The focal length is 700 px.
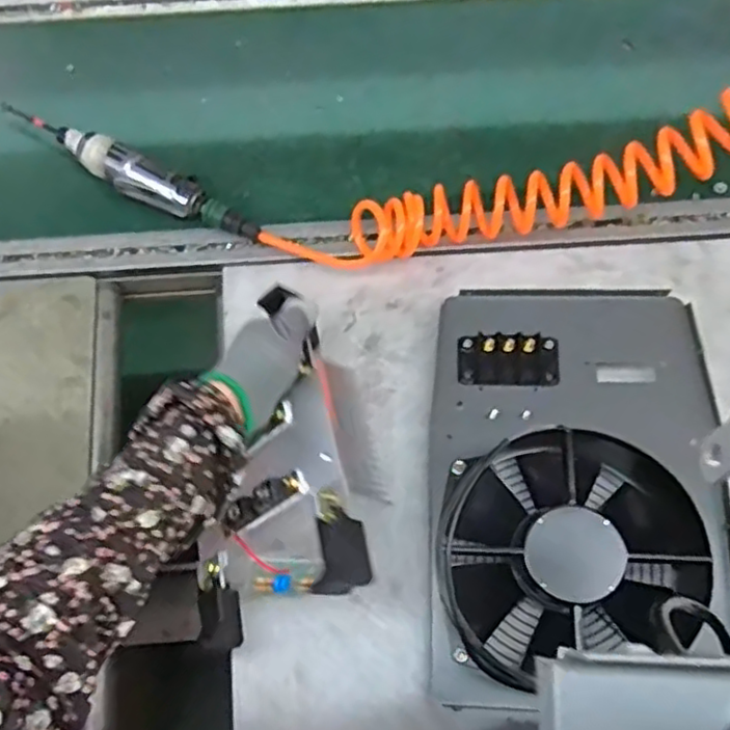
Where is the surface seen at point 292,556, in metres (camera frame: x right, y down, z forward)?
(-0.058, 0.153, 0.544)

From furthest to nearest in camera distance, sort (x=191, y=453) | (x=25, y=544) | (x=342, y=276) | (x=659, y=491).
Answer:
1. (x=342, y=276)
2. (x=659, y=491)
3. (x=191, y=453)
4. (x=25, y=544)

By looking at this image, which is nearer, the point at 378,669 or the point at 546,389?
the point at 378,669

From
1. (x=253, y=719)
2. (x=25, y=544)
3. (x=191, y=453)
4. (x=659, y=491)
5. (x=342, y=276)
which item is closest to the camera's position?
(x=25, y=544)

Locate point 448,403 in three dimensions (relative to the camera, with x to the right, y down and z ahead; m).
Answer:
(0.078, 0.039, 0.682)

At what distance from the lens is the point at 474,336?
698mm

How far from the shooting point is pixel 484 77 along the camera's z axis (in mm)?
842

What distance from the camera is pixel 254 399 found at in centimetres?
49.4

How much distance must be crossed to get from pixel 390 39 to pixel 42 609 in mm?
739

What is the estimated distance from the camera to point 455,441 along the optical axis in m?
0.665

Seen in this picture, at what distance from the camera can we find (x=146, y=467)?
1.412 ft

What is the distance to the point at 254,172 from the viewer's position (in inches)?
30.72

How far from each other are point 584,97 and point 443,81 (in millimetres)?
159

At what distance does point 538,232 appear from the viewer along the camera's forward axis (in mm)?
762

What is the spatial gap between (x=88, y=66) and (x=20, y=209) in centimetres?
19.6

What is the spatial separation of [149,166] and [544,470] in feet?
1.656

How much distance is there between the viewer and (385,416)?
2.256 feet

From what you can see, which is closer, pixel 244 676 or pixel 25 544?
pixel 25 544

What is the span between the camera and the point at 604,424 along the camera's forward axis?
26.66 inches

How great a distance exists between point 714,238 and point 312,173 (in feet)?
1.443

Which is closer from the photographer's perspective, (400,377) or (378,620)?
(378,620)

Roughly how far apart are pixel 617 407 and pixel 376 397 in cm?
22.7

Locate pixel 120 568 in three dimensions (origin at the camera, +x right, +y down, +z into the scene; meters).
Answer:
(-0.148, 0.124, 0.406)
